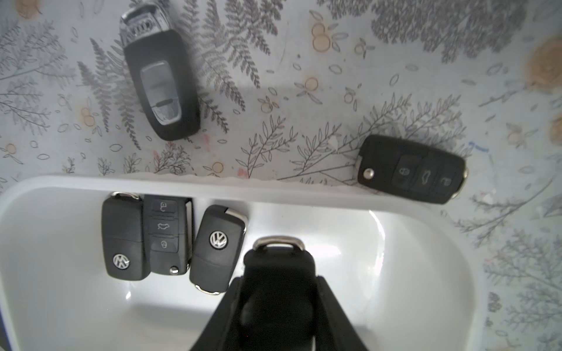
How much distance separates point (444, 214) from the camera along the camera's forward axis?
143 mm

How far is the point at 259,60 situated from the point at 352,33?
6.3 centimetres

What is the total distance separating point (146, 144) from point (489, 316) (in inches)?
11.69

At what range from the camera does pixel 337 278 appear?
15.8cm

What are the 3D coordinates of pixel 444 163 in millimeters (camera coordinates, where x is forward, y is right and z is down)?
(122, 103, -7)

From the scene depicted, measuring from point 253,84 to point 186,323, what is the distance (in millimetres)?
200

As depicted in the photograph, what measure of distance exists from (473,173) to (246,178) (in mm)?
161

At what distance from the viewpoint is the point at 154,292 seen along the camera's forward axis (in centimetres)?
17.5

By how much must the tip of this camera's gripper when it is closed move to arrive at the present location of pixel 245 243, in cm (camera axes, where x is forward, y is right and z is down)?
(6.2, -2.6, 0.0)

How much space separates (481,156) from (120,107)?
0.26 meters

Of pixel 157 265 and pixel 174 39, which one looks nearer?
pixel 174 39

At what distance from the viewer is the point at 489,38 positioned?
12.1 centimetres

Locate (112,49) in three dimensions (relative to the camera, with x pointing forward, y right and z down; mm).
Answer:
(142, -119, -85)

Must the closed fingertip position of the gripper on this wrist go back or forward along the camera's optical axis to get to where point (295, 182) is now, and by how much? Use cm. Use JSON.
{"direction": "forward", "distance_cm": 5.3}

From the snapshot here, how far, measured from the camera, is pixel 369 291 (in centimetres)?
15.8

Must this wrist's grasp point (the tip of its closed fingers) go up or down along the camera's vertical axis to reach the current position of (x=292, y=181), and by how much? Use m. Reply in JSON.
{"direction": "up", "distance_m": 0.046}

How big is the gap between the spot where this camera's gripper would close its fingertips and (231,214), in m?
0.06

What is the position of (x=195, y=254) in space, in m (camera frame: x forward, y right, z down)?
(0.144, -0.060, 0.053)

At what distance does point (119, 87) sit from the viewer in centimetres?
14.7

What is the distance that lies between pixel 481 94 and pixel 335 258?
14.2 cm

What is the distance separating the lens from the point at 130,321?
17.6 centimetres

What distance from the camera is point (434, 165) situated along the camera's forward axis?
12.2 centimetres

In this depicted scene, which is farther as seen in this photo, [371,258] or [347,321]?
[371,258]

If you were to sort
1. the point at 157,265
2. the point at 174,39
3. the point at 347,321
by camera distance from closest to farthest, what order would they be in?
the point at 347,321, the point at 174,39, the point at 157,265

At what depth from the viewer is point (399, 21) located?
0.12 metres

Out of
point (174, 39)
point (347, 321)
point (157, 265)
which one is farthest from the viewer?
point (157, 265)

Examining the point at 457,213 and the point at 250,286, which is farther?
the point at 457,213
